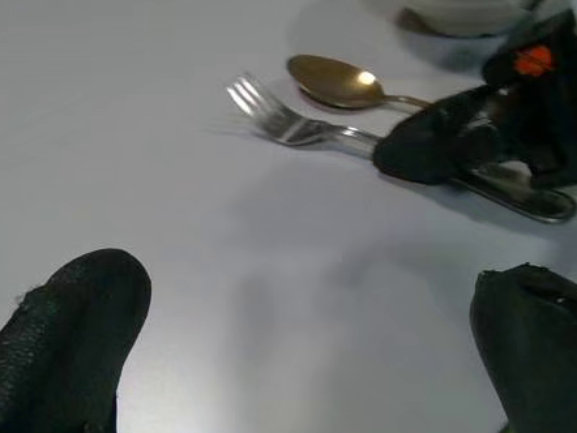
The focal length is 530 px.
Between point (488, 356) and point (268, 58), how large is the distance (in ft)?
0.90

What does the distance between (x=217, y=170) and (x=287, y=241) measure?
0.06 m

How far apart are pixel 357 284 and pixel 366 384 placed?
42 millimetres

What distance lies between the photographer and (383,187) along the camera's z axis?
9.57 inches

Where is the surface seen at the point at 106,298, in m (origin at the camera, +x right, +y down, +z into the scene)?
(-0.027, 0.012, 0.078)

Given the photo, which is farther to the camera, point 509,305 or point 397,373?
point 397,373

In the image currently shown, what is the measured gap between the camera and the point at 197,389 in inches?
7.38

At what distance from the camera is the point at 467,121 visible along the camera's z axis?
8.46 inches

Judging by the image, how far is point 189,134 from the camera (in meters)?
0.29

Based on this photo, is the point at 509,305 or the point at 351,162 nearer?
the point at 509,305

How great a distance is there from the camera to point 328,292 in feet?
0.69

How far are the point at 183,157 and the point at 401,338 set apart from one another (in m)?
0.15

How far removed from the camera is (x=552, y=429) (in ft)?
0.25

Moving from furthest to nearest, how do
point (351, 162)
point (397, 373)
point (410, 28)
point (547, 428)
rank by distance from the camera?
point (410, 28) → point (351, 162) → point (397, 373) → point (547, 428)

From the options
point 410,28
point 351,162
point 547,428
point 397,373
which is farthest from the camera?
point 410,28

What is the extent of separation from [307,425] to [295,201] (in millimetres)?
104

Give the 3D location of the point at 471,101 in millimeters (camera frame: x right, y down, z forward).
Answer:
(72, -45, 215)

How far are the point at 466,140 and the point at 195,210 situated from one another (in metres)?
0.12

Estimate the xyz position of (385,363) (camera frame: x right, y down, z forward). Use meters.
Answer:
(0.034, 0.052, 0.187)

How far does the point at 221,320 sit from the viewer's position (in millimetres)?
207

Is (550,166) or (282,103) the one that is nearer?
(550,166)

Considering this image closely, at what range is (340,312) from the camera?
0.668 ft

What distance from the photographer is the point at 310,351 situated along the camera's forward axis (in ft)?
0.64
